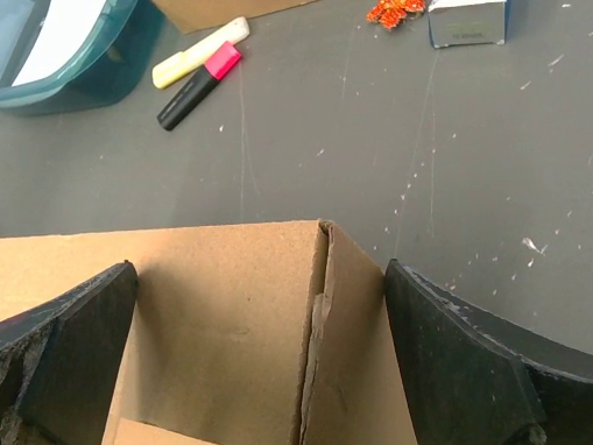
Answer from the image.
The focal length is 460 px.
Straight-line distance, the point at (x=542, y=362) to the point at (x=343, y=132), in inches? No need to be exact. It's about 11 inches.
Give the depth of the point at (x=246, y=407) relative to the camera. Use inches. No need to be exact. I'd say 4 inches.
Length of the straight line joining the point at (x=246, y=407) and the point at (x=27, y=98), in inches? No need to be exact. My estimate is 20 inches.
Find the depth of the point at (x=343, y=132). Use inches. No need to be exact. Looks like 14 inches.
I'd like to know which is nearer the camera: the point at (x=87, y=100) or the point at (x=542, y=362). Going with the point at (x=542, y=362).
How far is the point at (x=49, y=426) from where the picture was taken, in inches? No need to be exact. Around 3 inches.
